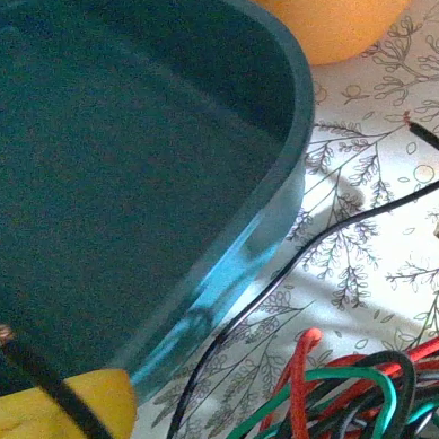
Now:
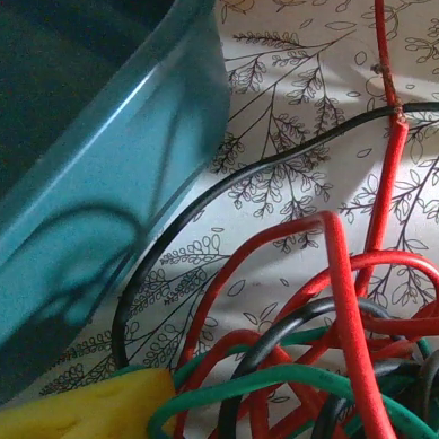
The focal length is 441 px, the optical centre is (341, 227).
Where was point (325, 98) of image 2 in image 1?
[380, 182]
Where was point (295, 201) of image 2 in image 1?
[350, 268]
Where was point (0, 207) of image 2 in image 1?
[169, 296]
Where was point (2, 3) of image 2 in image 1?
[135, 92]
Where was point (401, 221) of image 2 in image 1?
[434, 291]
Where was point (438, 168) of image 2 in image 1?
out of view
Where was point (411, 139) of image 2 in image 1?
out of view
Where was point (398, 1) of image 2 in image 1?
out of view
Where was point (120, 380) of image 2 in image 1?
on the gripper
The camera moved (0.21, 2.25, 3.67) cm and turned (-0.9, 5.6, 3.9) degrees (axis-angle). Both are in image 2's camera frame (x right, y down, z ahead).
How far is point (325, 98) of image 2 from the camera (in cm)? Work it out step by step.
Match in image 1: (380, 182)
Lens distortion: small
With the camera's turn undone = (380, 182) rotated by (0.9, -5.6, -3.9) degrees = (333, 174)
Parallax in y = 174 − 98 = 76 px
Pixels from centre = 174 − 227 = -53 px
Depth = (focal length × move down − pixels from centre × move ahead) / parallax = (441 × 2.25 − (-53) × 3.67) / 76 = (992.25 − (-194.51)) / 76 = 1186.76 / 76 = 15.6 cm
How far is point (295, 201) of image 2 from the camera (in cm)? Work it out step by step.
Match in image 1: (350, 268)
Lens distortion: small
With the camera's turn undone = (350, 268) rotated by (0.9, -5.6, -3.9) degrees = (309, 262)
Parallax in y = 262 − 201 = 61 px
Pixels from centre = 262 − 227 = 35 px
Depth = (focal length × move down − pixels from centre × move ahead) / parallax = (441 × 2.25 − 35 × 3.67) / 61 = (992.25 − 128.45) / 61 = 863.8 / 61 = 14.2 cm
